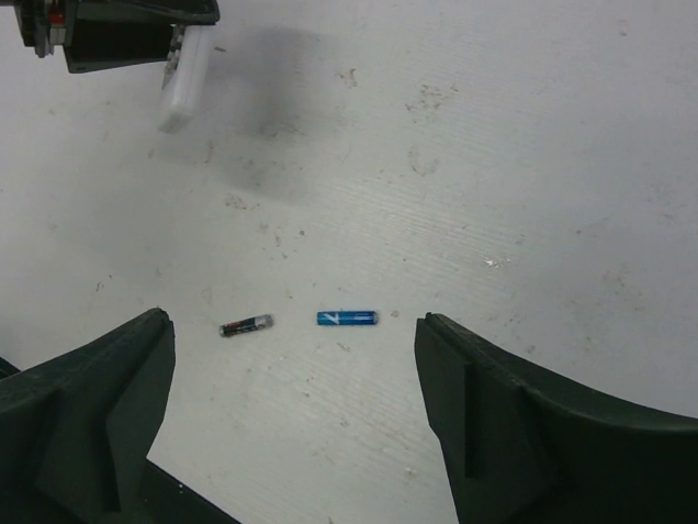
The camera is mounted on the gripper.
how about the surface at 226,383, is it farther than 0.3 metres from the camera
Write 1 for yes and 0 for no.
1
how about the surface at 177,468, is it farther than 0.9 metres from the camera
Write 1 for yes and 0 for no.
0
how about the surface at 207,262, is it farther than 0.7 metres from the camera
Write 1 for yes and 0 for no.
0
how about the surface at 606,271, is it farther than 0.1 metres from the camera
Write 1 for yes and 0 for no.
1
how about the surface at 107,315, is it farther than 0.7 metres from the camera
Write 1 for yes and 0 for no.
0
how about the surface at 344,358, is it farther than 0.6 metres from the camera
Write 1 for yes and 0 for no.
0
